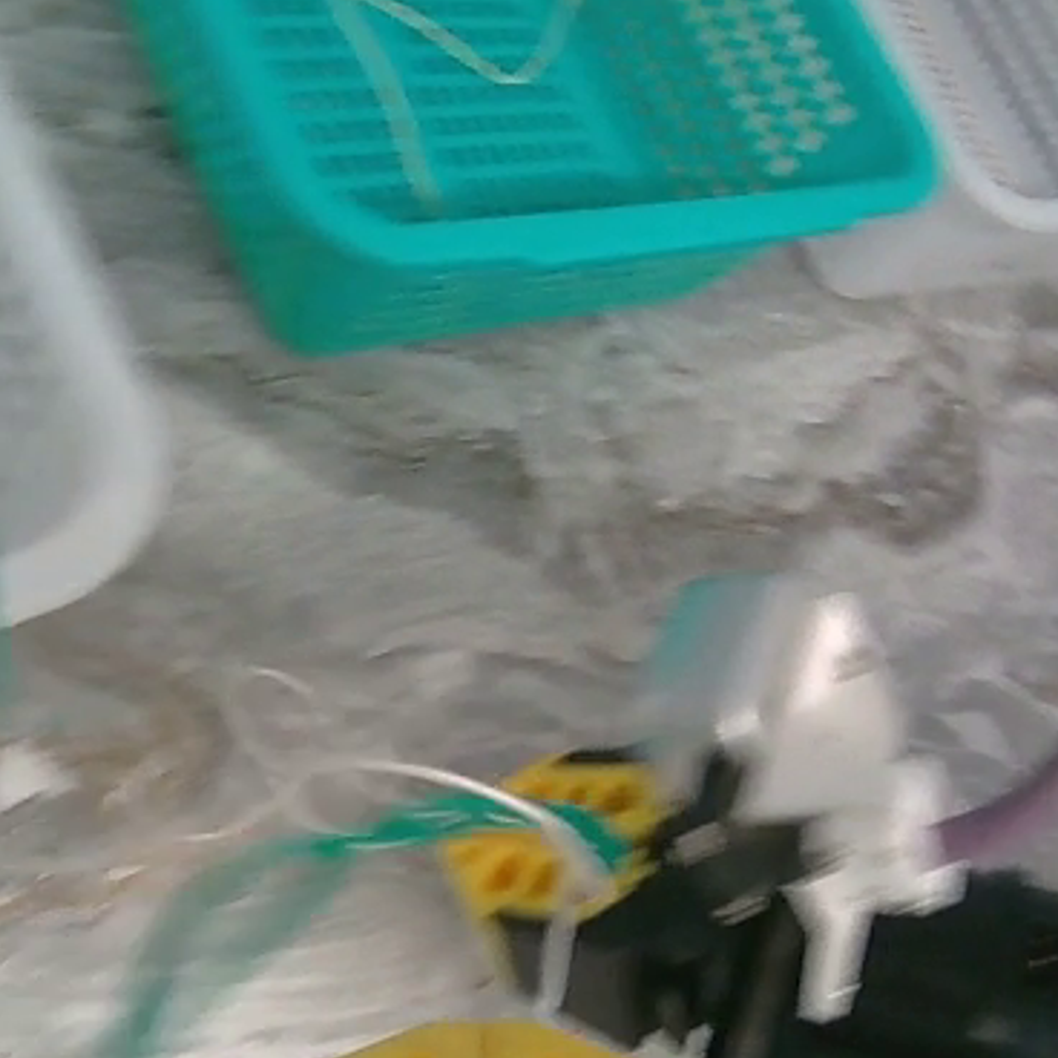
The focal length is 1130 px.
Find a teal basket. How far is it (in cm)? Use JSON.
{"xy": [720, 116], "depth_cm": 45.3}
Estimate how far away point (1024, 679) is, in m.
0.479
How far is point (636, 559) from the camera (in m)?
0.416
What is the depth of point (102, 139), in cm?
38.6
